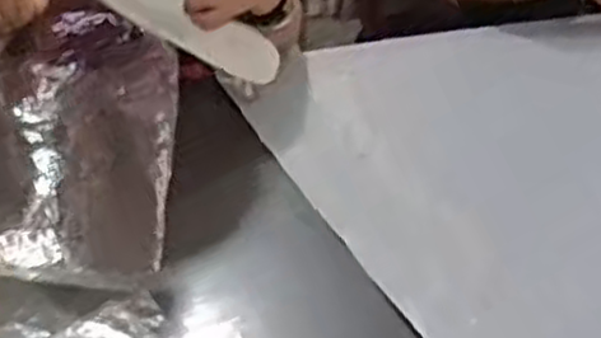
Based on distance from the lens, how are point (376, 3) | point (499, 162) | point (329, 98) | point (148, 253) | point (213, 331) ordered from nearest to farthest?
point (213, 331) < point (148, 253) < point (499, 162) < point (329, 98) < point (376, 3)

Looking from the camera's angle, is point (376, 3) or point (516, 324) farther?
point (376, 3)

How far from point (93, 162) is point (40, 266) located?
13.0cm

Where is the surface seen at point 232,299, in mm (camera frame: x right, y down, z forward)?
(-55, 106, 759)

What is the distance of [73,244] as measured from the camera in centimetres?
82.0

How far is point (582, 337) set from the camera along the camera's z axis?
2.409 ft

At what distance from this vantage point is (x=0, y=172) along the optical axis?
103.6cm

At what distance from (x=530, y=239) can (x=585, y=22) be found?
0.63 meters

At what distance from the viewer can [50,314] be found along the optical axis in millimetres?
724

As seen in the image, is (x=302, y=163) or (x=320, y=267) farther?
(x=302, y=163)

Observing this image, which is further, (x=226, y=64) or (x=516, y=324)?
(x=226, y=64)

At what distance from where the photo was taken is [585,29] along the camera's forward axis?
132.6 centimetres

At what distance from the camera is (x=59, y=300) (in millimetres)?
742

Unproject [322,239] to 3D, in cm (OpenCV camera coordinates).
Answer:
(2.0, 6.5, 85.1)

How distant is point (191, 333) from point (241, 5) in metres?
0.45

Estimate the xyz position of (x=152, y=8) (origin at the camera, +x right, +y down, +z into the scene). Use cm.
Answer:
(-15.9, -17.2, 98.8)

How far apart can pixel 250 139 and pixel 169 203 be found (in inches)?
6.52

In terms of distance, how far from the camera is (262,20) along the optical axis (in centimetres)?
107.3

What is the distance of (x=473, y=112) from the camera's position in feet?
3.49

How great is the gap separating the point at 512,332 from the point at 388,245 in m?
0.15

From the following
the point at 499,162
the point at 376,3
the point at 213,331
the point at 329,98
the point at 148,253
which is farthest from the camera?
the point at 376,3

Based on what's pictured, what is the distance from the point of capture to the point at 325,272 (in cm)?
80.7

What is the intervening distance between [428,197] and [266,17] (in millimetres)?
308
